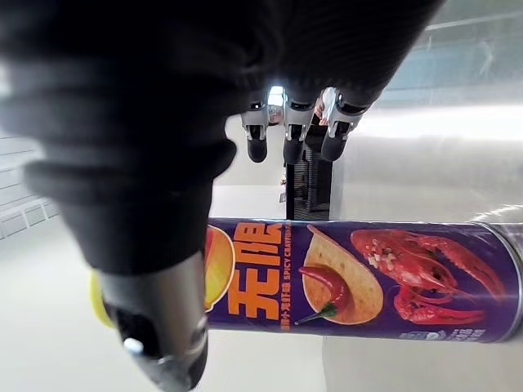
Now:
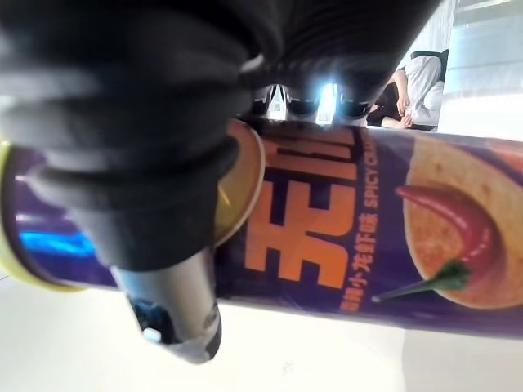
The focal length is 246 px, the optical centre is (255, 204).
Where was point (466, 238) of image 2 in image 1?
moved
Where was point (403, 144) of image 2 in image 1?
moved
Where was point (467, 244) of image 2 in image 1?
moved
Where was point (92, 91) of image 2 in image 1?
moved
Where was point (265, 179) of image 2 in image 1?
moved
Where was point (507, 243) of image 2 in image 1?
moved
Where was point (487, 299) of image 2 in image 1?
moved
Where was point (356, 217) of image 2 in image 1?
moved
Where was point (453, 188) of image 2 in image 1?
moved
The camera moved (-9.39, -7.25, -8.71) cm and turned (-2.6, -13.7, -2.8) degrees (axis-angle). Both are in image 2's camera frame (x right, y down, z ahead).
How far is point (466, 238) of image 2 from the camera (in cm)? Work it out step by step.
In image 1: it moved, so can't triangulate
Estimated depth ≈ 7.6 cm
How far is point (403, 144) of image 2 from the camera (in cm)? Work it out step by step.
In image 1: it moved, so can't triangulate
Estimated depth ≈ 8.7 cm
